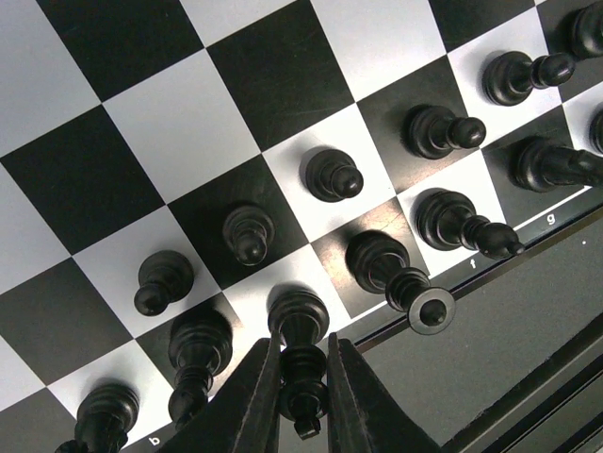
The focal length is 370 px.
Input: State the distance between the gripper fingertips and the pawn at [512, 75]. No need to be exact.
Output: 4 inches
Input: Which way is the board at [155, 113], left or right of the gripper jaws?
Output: left
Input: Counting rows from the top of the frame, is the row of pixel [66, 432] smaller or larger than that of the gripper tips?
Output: larger
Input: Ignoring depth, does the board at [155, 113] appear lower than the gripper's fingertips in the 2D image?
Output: no
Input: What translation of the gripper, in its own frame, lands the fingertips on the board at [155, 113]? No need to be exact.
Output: left: 2 inches, up: 2 inches, forward: 1 inch
